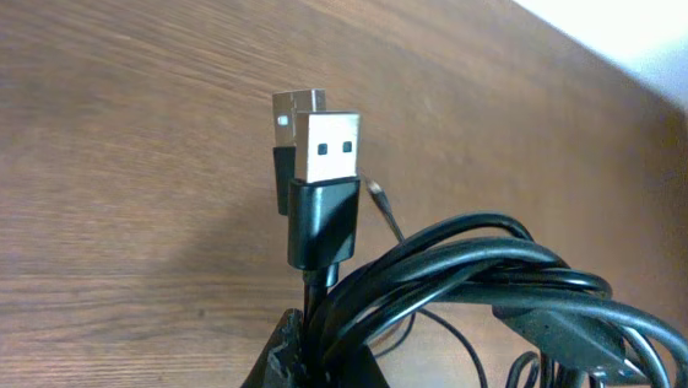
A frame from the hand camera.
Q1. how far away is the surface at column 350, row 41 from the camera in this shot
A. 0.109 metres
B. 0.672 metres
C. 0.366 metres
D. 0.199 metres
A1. C

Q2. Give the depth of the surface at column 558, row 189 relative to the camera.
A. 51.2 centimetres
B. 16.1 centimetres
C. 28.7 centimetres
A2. A

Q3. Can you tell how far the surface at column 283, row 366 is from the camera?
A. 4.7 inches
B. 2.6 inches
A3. B

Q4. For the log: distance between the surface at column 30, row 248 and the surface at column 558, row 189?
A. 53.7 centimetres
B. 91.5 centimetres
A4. A

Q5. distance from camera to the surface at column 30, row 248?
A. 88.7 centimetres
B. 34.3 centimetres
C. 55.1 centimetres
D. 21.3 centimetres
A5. D

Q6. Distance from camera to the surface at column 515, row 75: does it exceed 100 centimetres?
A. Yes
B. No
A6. B

